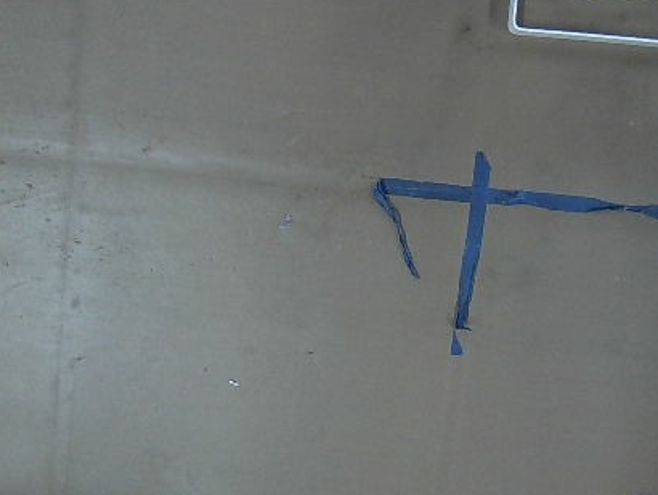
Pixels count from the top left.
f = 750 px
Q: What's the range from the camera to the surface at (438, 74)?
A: approx. 455 millimeters
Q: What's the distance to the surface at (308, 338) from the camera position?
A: approx. 476 millimeters
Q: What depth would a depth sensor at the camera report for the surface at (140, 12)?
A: approx. 455 millimeters
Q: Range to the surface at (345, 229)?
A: approx. 468 millimeters
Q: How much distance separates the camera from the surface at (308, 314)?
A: approx. 474 millimeters
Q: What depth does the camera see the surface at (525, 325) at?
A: approx. 472 millimeters
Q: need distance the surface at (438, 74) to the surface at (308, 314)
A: approx. 169 millimeters
